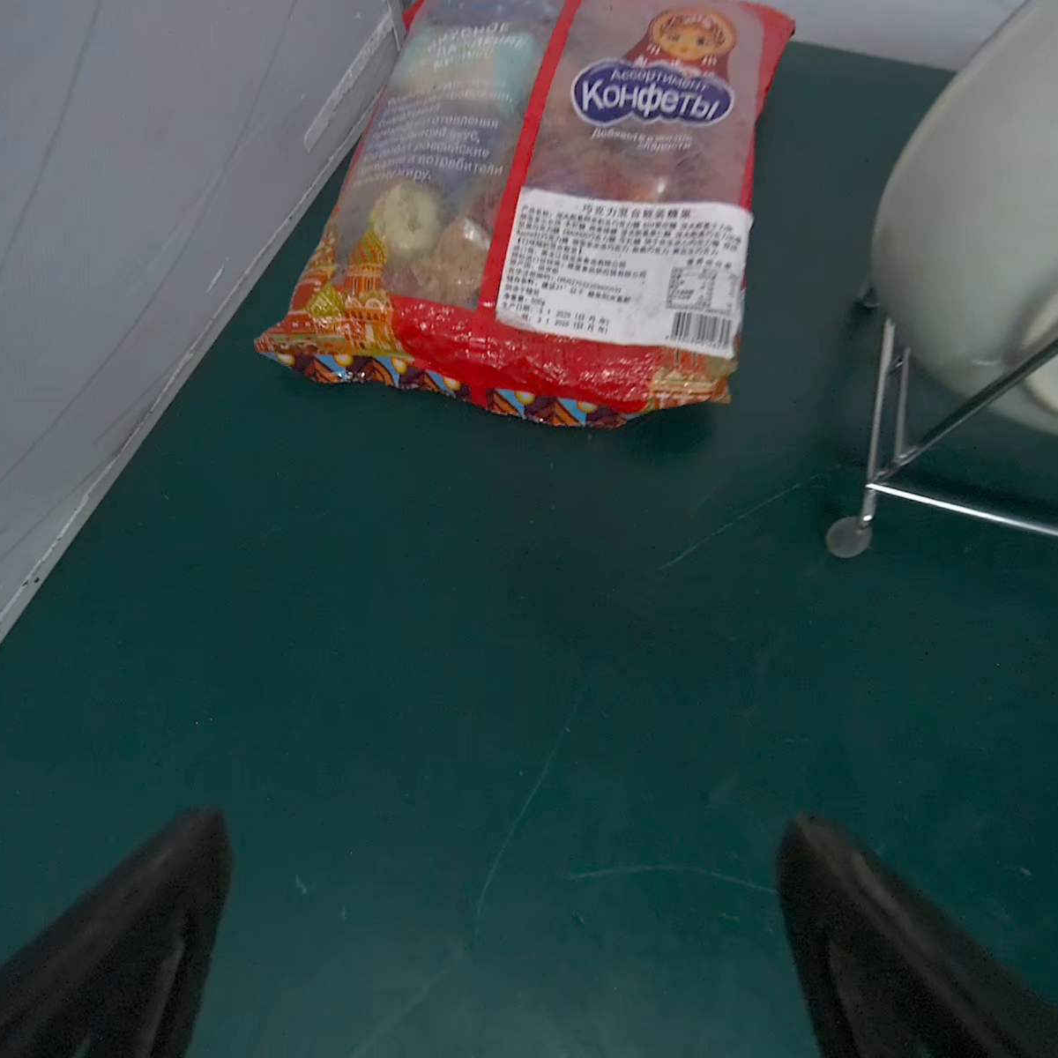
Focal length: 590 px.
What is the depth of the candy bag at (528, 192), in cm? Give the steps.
Physical size ≈ 18.3 cm
Opposite edges: (352, 163), (748, 230)
Size in the image = √((748 − 352)² + (230 − 163)²) = 402 px
Distance = focal length × physical size ÷ size in the image = 590 × 18.3 ÷ 402 = 26.9 cm
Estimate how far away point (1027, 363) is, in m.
0.159
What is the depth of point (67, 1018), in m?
0.063
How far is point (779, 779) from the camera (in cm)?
20.4
